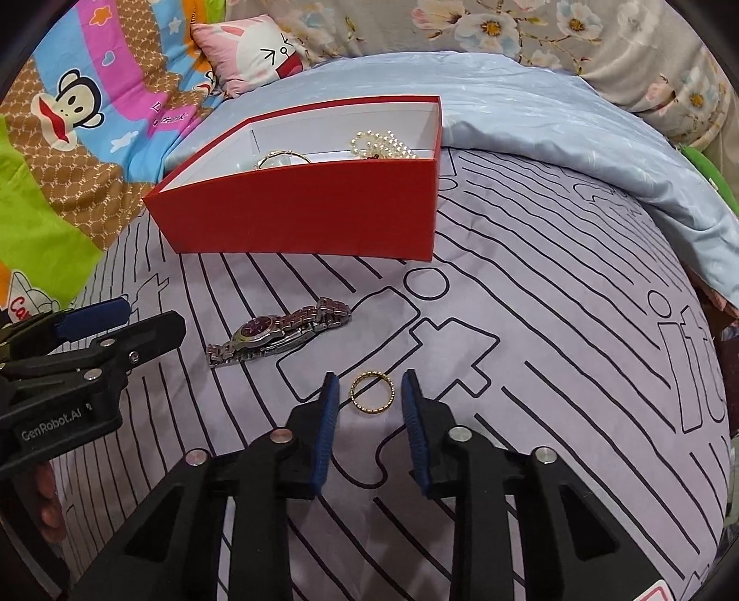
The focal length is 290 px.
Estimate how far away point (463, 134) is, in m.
0.246
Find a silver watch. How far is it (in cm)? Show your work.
Pixel: (277, 335)
Edge pixels: (273, 315), (284, 351)
Size in the image = √((284 − 273)² + (351 − 315)²) = 38 px
Actual size ≈ 2.0 cm
Depth = focal length × actual size ÷ size in the image = 290 × 2.0 ÷ 38 = 15.3 cm
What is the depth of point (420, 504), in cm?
9.5
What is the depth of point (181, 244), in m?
0.204
